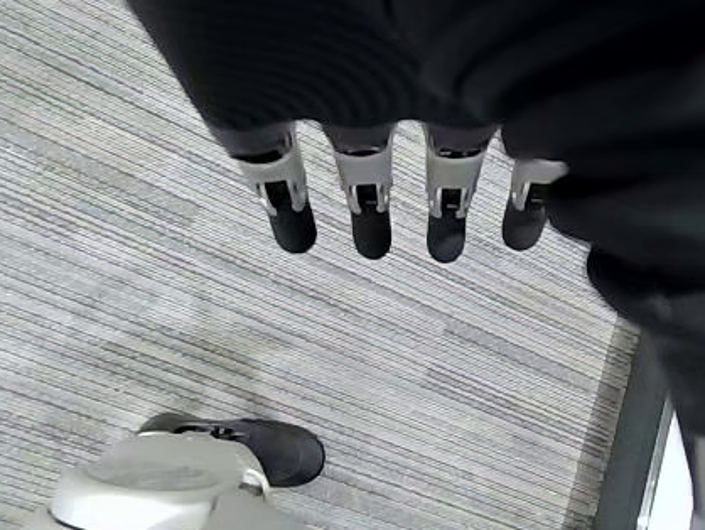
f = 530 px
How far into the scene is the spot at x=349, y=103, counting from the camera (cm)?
7.5 cm.

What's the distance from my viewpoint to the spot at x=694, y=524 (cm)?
48.6 cm.

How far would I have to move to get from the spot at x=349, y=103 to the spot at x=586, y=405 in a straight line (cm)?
68.2 cm.

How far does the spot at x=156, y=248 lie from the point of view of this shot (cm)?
61.6 cm.

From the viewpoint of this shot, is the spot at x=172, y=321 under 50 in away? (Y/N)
Y.

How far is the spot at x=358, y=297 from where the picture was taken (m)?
0.636 m.

